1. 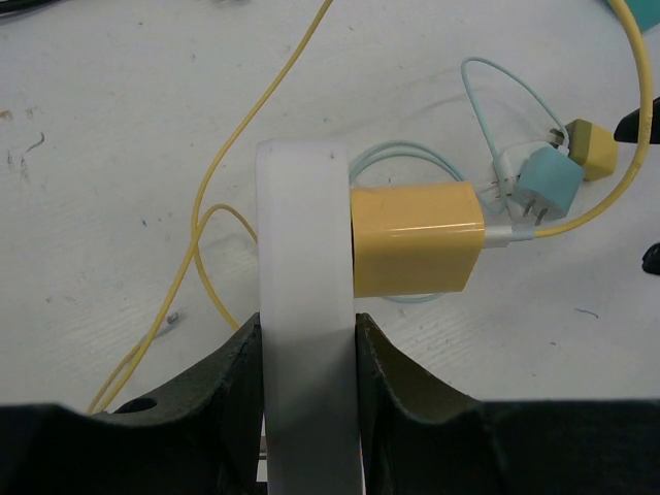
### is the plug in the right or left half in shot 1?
right

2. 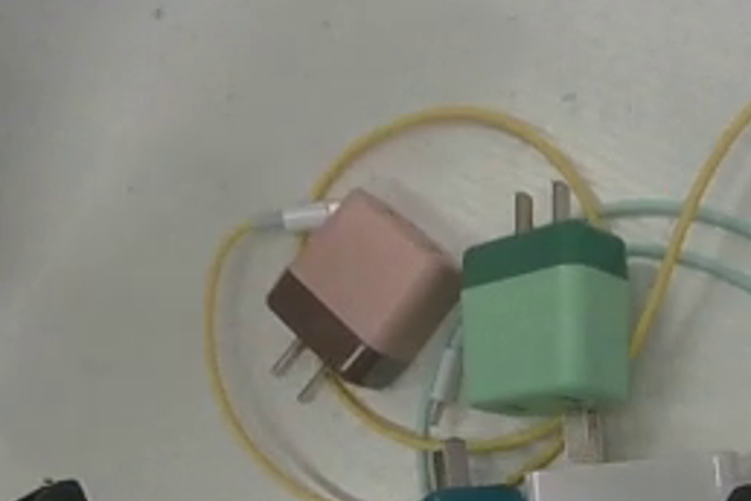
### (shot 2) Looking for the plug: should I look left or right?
right

